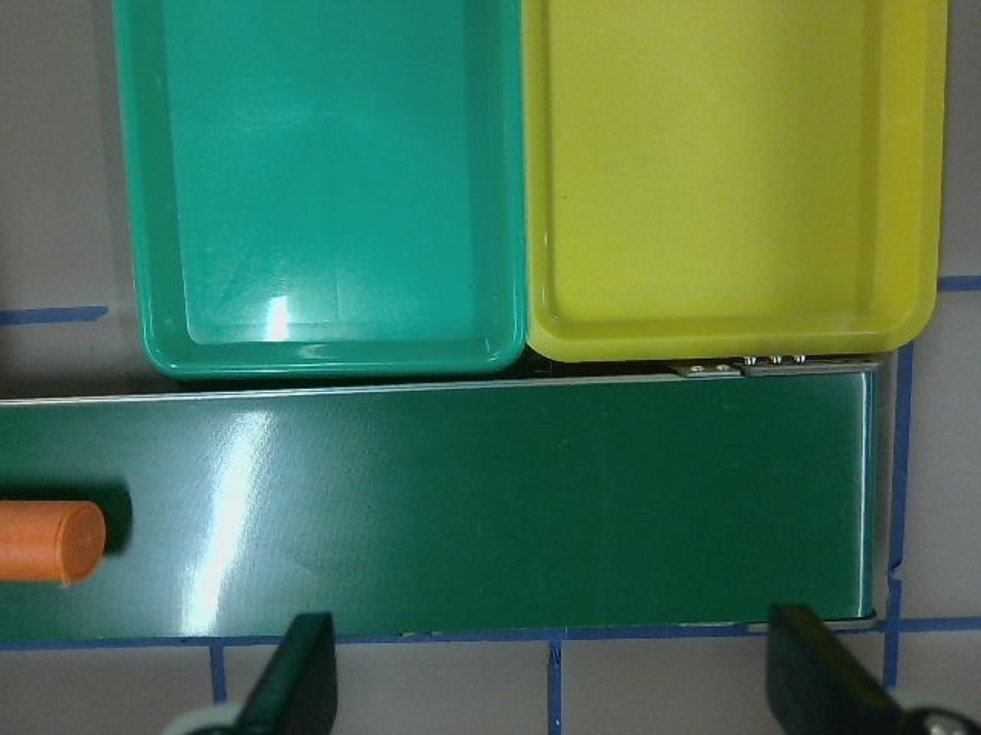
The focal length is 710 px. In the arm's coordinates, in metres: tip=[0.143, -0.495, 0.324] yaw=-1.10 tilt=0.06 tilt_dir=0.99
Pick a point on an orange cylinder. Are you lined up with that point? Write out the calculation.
Orange cylinder: at (52, 539)
Going straight down, the gripper lands at: (528, 437)
Error right in the picture ≈ -0.271 m
Error up in the picture ≈ -0.050 m
Picture right, in the arm's axes = (cos(yaw), sin(yaw)) = (cos(-1.10), sin(-1.10)) = (0.454, -0.891)
Picture up, in the arm's axes = (-sin(yaw), cos(yaw)) = (0.891, 0.454)
Move = error right * picture right + error up * picture up = -0.271 * (0.454, -0.891) + (-0.050) * (0.891, 0.454) = (-0.168, 0.219) m
Target = tip + move = (0.143, -0.495) + (-0.168, 0.219) = (-0.025, -0.276) m
Length of the move = sqrt((-0.168)^2 + 0.219^2) = 0.276 m
Lined up (within 0.02 m)? 0.276 >= 0.02, so no
